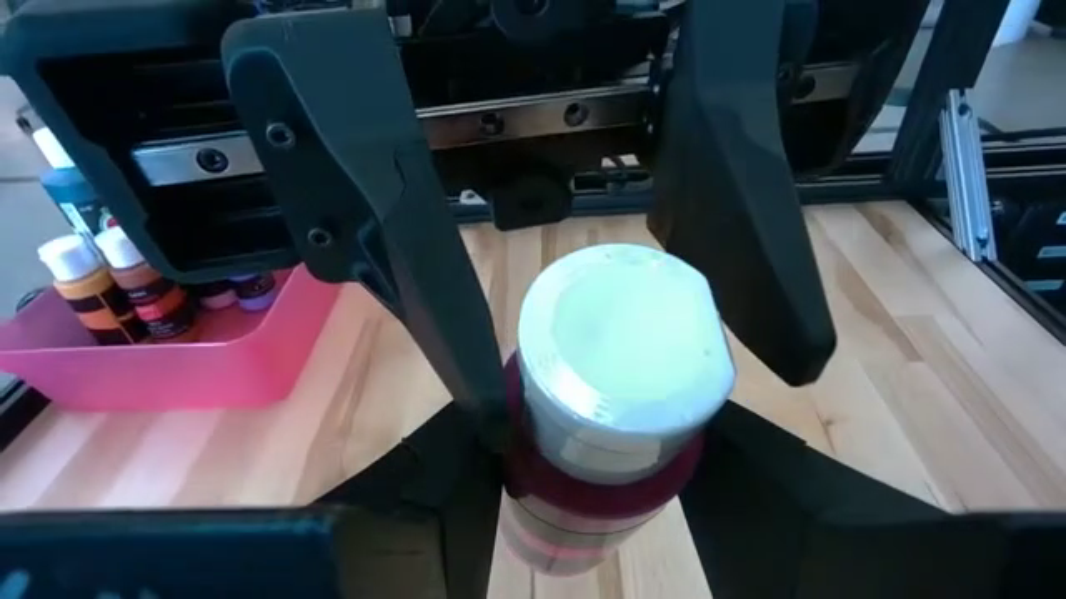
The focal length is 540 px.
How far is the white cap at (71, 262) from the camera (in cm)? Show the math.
Actual size ≈ 3.0 cm
Edge pixels: (59, 238), (79, 278)
Size in the image = √((79 − 59)² + (278 − 238)²) = 45 px
Distance from the camera = focal length × actual size / size in the image = 540 × 3.0 / 45 = 36.0 cm
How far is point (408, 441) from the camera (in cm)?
7.6
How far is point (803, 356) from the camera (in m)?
0.08
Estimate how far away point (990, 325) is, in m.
0.39
